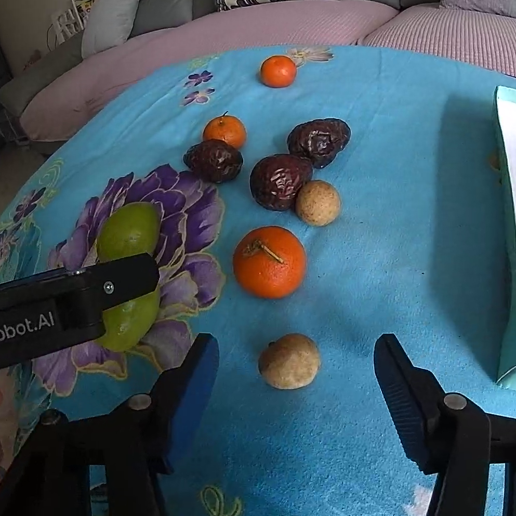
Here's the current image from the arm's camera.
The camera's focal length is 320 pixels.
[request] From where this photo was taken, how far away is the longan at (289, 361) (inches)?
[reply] 4.6
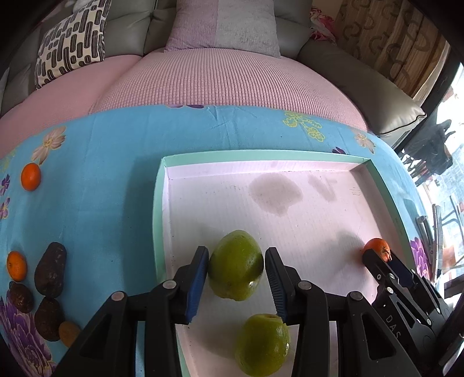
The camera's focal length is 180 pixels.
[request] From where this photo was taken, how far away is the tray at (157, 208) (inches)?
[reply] 4.8
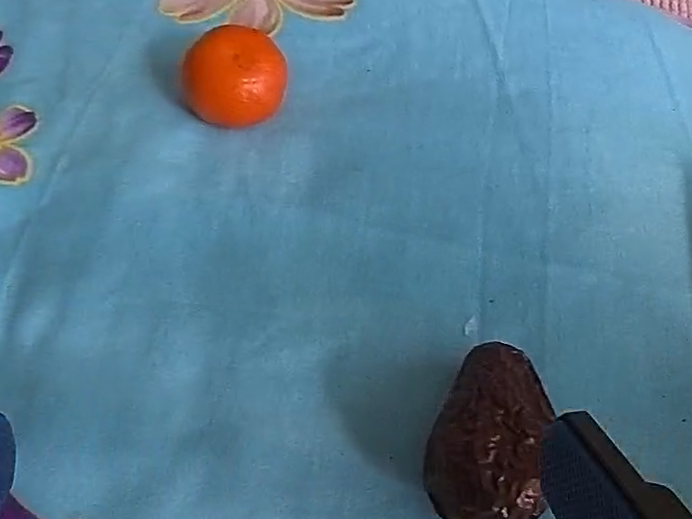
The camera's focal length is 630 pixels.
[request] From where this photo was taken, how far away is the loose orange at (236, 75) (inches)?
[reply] 8.2
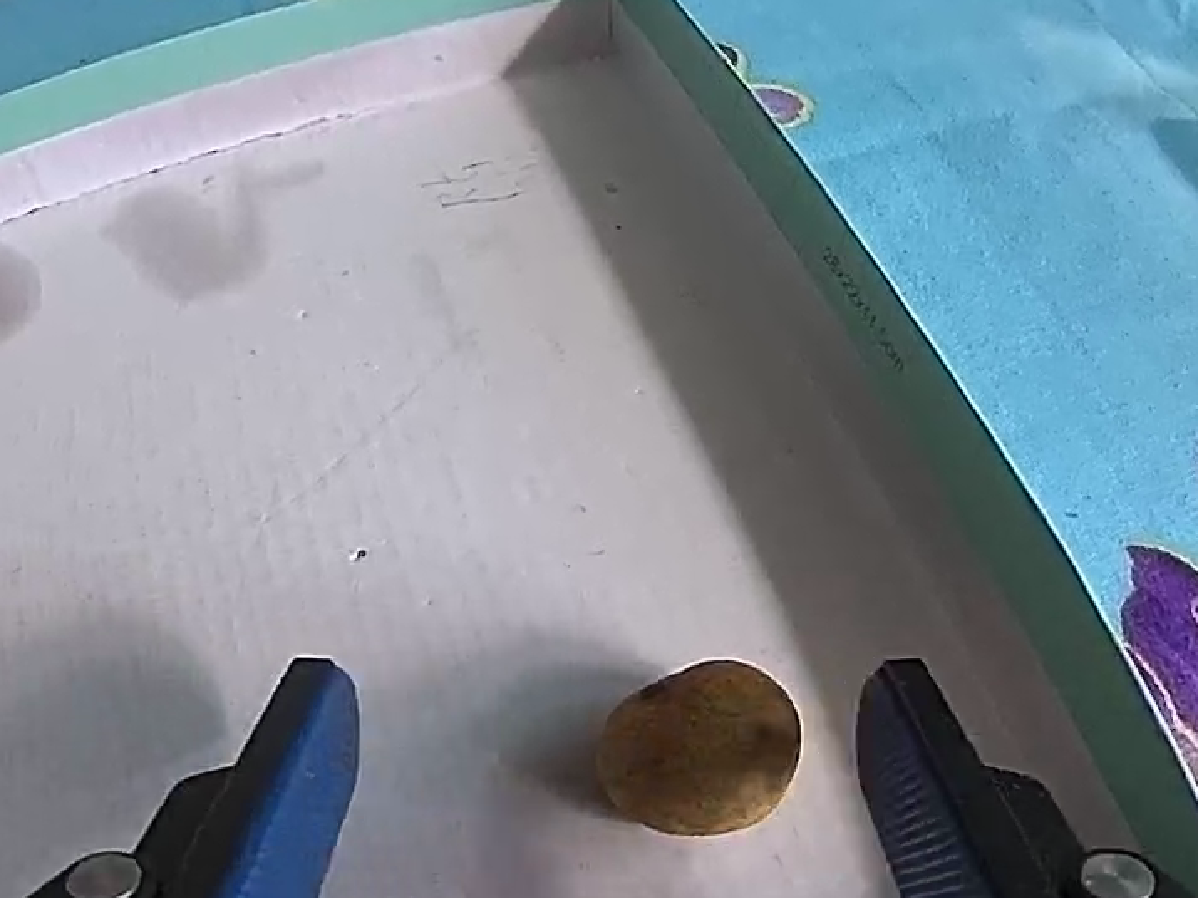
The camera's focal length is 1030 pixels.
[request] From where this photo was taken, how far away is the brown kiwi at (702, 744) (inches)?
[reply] 4.7
